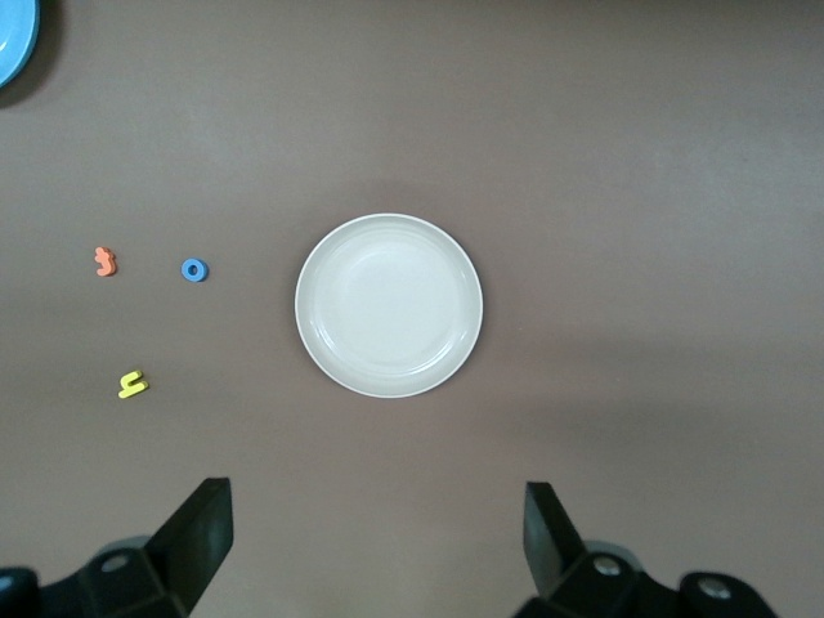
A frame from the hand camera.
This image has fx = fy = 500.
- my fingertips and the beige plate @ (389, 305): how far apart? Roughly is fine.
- around 39 cm
